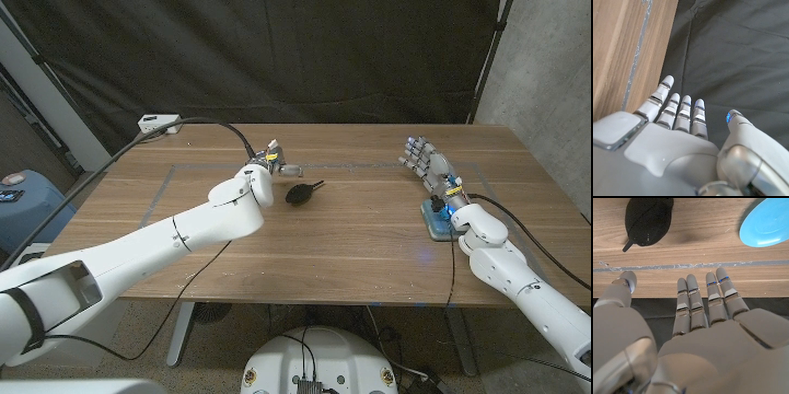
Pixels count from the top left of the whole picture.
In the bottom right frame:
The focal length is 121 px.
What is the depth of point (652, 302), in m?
0.591
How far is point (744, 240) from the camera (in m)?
0.204
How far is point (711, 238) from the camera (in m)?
0.217
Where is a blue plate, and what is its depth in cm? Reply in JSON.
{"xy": [780, 218], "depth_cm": 17.4}
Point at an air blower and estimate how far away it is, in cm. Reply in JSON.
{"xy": [648, 220], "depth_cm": 13.7}
